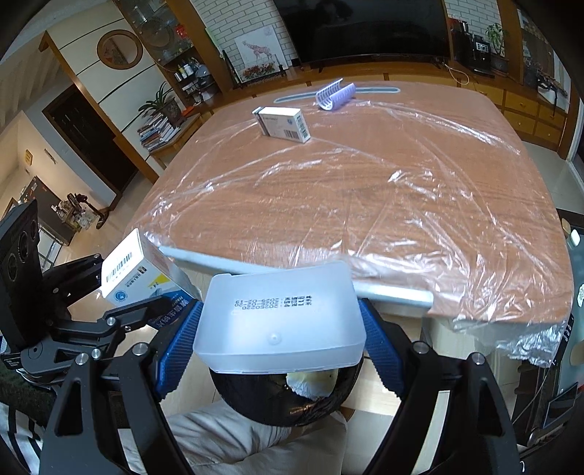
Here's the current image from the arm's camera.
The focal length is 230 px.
closer to camera: the bin at 285,402 or the wooden table at 365,205?

The wooden table

What's the range from the camera to the frosted plastic box at 281,322?

Roughly 3.8 inches

Which is farther out, the carton at 131,270 or the spot at pixel 161,99?

The spot at pixel 161,99

If you measured straight from the frosted plastic box at 281,322 to the wooden table at 365,205 with a ruler, what would you get?

Roughly 5.9 inches

